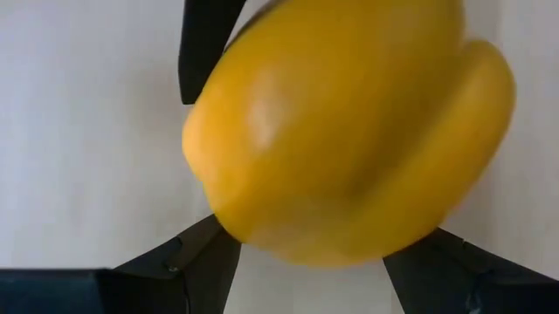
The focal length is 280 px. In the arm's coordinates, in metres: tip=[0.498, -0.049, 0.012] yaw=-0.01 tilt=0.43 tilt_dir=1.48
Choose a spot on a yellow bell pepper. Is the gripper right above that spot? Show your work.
Yellow bell pepper: pixel (340, 131)
Going straight down, the gripper lands at: (308, 209)
Error right in the image ~ 0.001 m
Error up in the image ~ 0.021 m
Image right, in the arm's axes = (cos(yaw), sin(yaw)) = (cos(-0.01), sin(-0.01)) = (1.000, -0.010)
Image up, in the arm's axes = (-sin(yaw), cos(yaw)) = (0.010, 1.000)
Move = error right * image right + error up * image up = 0.001 * (1.000, -0.010) + 0.021 * (0.010, 1.000) = (0.001, 0.021) m
Target = tip + move = (0.498, -0.049) + (0.001, 0.021) = (0.499, -0.028) m
Distance to move = sqrt(0.001**2 + 0.021**2) = 0.021 m
Lined up (within 0.02 m)? 0.021 >= 0.02, so no
